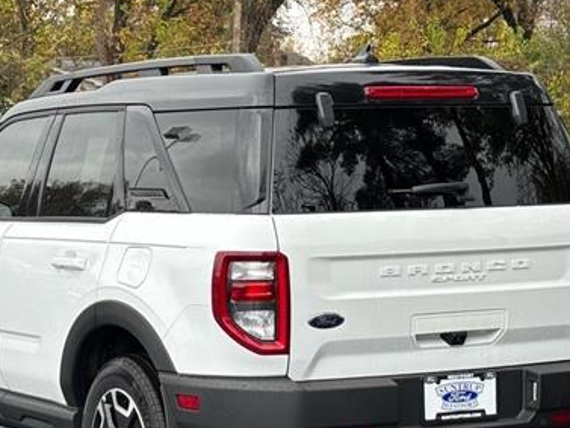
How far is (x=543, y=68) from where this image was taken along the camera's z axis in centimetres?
4393

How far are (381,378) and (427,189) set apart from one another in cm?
74

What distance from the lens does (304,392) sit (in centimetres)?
552

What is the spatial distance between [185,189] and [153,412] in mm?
833

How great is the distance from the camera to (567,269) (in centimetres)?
611

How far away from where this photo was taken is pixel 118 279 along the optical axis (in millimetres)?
6080

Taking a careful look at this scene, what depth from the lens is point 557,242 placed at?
19.9 feet

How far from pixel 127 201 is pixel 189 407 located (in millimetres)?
995

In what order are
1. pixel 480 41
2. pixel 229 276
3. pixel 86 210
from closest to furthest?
pixel 229 276 < pixel 86 210 < pixel 480 41

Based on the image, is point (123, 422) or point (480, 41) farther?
point (480, 41)

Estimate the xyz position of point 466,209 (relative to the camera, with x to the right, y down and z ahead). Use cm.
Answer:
(67, -2, 596)

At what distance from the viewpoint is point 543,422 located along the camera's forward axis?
5.93m

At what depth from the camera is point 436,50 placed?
49.1m

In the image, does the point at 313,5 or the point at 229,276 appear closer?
the point at 229,276

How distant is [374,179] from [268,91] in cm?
50

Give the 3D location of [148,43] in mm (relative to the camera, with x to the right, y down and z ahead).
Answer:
(-3885, -4874, 45762)

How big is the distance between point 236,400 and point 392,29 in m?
49.1

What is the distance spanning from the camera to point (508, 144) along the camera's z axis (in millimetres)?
6206

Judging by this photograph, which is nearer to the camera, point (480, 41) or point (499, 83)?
point (499, 83)

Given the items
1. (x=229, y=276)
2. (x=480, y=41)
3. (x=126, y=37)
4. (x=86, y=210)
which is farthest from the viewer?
(x=480, y=41)

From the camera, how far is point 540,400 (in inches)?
233

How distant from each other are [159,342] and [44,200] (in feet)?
4.60

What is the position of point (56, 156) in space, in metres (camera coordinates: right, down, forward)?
(-1.00, -0.25, 6.98)
